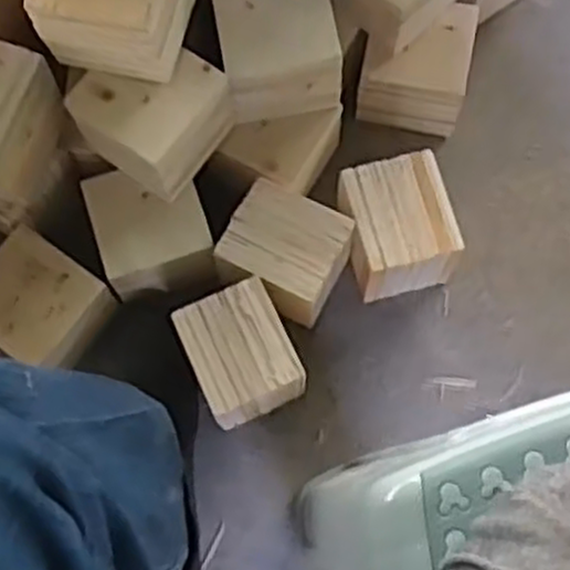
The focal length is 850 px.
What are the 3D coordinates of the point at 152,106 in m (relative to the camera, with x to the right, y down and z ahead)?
(-0.105, -0.142, 0.680)

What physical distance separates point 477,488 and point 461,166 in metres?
0.448

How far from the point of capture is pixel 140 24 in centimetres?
61.8

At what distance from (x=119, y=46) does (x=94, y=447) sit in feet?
1.000

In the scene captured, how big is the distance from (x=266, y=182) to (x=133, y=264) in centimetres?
13.5

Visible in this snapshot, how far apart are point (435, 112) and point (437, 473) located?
0.449 meters

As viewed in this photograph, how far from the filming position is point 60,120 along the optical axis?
75.6 centimetres

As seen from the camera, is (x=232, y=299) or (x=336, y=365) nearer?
(x=232, y=299)

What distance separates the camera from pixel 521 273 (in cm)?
79.5

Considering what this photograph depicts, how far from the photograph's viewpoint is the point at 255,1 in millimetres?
706

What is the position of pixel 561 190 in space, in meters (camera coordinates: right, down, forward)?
(0.265, -0.090, 0.825)

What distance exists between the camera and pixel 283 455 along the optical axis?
2.489ft

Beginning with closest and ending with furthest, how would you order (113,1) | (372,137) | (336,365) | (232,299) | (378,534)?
(378,534) < (113,1) < (232,299) < (336,365) < (372,137)

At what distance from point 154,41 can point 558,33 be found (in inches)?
17.89

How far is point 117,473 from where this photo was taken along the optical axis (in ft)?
1.838

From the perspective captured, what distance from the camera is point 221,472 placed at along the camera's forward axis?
0.745m

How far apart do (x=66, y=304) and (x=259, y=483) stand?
0.755ft

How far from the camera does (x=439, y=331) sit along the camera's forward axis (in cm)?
78.4

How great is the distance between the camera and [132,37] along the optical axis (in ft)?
2.091

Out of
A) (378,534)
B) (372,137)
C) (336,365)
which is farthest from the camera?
(372,137)

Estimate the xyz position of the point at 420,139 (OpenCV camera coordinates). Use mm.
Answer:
(132, -141, 837)

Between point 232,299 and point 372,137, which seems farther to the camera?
point 372,137
